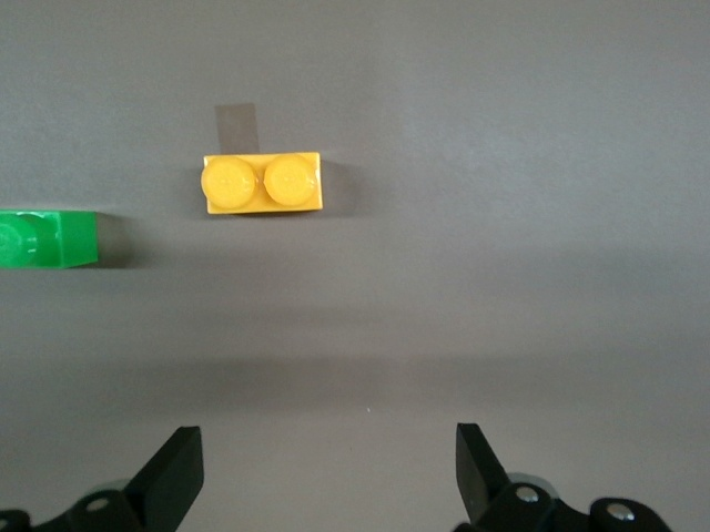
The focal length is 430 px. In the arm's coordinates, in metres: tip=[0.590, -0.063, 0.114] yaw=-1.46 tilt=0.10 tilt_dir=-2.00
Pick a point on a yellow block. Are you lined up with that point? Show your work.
Yellow block: at (263, 183)
Where the gripper would land: (326, 340)
Offset right in the image ≈ -0.031 m
Offset up in the image ≈ 0.100 m
Image right, in the arm's axes = (cos(yaw), sin(yaw)) = (cos(-1.46), sin(-1.46)) = (0.111, -0.994)
Image up, in the arm's axes = (-sin(yaw), cos(yaw)) = (0.994, 0.111)
Move = offset right × image right + offset up × image up = -0.031 × (0.111, -0.994) + 0.100 × (0.994, 0.111) = (0.096, 0.042) m
Target = tip + move = (0.590, -0.063) + (0.096, 0.042) = (0.686, -0.021) m
Length of the move = √(0.096² + 0.042²) = 0.105 m
Lined up (within 0.02 m)? 0.105 ≥ 0.02, so no
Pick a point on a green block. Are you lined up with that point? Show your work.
Green block: at (47, 238)
Where the gripper would land: (326, 340)
Offset right in the image ≈ -0.141 m
Offset up in the image ≈ 0.074 m
Image right, in the arm's axes = (cos(yaw), sin(yaw)) = (cos(-1.46), sin(-1.46)) = (0.111, -0.994)
Image up, in the arm's axes = (-sin(yaw), cos(yaw)) = (0.994, 0.111)
Move = offset right × image right + offset up × image up = -0.141 × (0.111, -0.994) + 0.074 × (0.994, 0.111) = (0.058, 0.148) m
Target = tip + move = (0.590, -0.063) + (0.058, 0.148) = (0.648, 0.085) m
Length of the move = √(0.058² + 0.148²) = 0.159 m
Lined up (within 0.02 m)? 0.159 ≥ 0.02, so no
